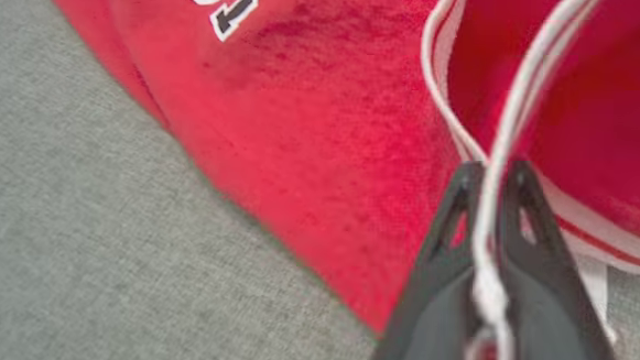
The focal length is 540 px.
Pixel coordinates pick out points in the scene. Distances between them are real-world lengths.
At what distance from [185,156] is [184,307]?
54 millimetres

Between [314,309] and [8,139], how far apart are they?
0.13 m

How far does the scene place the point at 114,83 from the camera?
0.751ft

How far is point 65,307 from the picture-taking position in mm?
180

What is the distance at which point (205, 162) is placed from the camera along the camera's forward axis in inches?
7.62

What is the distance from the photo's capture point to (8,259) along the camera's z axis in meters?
0.19

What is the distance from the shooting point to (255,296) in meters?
0.17

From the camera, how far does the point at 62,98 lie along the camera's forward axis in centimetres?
23.0

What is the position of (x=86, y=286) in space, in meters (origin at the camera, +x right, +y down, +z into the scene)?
(-0.065, 0.030, 0.182)

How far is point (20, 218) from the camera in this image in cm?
20.1

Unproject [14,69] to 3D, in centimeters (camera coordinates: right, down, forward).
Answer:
(-11.7, -4.4, 24.5)

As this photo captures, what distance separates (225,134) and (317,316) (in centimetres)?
7.1

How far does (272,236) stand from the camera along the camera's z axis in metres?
0.18

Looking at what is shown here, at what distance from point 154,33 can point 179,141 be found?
4.2cm

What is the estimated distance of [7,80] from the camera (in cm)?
24.2

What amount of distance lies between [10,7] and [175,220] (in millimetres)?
151

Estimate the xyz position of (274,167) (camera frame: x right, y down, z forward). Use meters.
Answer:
(-0.014, -0.004, 0.185)
